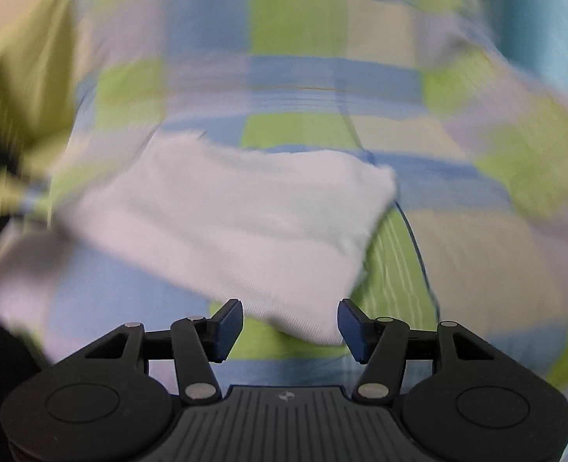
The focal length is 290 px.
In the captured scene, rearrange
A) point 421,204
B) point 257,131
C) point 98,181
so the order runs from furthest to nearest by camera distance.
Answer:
1. point 257,131
2. point 98,181
3. point 421,204

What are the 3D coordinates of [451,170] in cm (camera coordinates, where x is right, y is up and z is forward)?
(22.6, 8.4, 34.5)

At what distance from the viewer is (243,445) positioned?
0.04m

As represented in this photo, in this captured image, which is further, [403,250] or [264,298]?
[403,250]

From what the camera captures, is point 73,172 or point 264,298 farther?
point 73,172

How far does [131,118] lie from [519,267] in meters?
0.70

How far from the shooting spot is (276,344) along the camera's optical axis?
196mm

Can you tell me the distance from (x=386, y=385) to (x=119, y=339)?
0.08 meters

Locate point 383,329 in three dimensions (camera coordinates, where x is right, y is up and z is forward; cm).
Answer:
(3.4, -3.3, 9.1)

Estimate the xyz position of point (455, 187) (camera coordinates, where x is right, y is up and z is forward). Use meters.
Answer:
(0.212, 0.056, 0.317)

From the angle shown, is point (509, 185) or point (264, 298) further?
point (509, 185)

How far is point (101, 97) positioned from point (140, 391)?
2.252 ft

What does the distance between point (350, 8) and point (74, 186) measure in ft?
2.01

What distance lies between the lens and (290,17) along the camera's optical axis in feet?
1.57

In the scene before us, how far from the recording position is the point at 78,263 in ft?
0.82

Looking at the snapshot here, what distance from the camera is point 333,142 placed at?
1.362 ft

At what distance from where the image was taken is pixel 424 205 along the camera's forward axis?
293 mm

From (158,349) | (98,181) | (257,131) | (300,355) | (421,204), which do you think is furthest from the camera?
(257,131)

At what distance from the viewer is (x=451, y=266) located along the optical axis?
23.3cm

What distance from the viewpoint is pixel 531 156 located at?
294mm

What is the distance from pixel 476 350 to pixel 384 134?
1.421 ft

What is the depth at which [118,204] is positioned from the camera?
0.30 meters

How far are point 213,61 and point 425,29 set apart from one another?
456 millimetres
